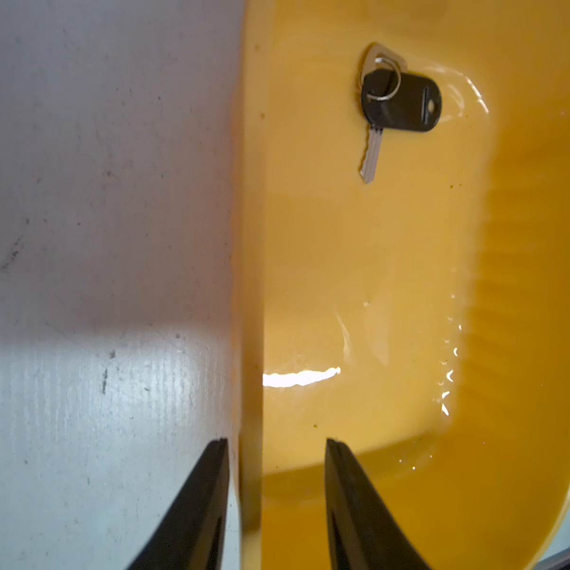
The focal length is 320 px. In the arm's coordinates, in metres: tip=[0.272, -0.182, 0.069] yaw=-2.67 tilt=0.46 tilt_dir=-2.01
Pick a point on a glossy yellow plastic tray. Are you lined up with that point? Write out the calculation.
Glossy yellow plastic tray: pixel (430, 293)
Spot straight below the gripper: (229, 373)
Offset right in the image ~ 0.110 m
Offset up in the image ~ 0.027 m
Image right, in the arm's axes = (cos(yaw), sin(yaw)) = (cos(-2.67), sin(-2.67)) = (-0.891, -0.454)
Image up, in the arm's axes = (-sin(yaw), cos(yaw)) = (0.454, -0.891)
Move = offset right * image right + offset up * image up = 0.110 * (-0.891, -0.454) + 0.027 * (0.454, -0.891) = (-0.086, -0.074) m
Target = tip + move = (0.272, -0.182) + (-0.086, -0.074) = (0.186, -0.256) m
Length of the move = sqrt((-0.086)**2 + (-0.074)**2) = 0.113 m
Lined up (within 0.02 m)? 0.113 >= 0.02, so no
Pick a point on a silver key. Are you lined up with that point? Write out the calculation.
Silver key: pixel (369, 163)
Spot straight below the gripper: (229, 373)
Offset right in the image ~ 0.066 m
Offset up in the image ~ 0.088 m
Image right, in the arm's axes = (cos(yaw), sin(yaw)) = (cos(-2.67), sin(-2.67)) = (-0.891, -0.454)
Image up, in the arm's axes = (-sin(yaw), cos(yaw)) = (0.454, -0.891)
Move = offset right * image right + offset up * image up = 0.066 * (-0.891, -0.454) + 0.088 * (0.454, -0.891) = (-0.019, -0.108) m
Target = tip + move = (0.272, -0.182) + (-0.019, -0.108) = (0.253, -0.290) m
Length of the move = sqrt((-0.019)**2 + (-0.108)**2) = 0.110 m
Lined up (within 0.02 m)? 0.110 >= 0.02, so no
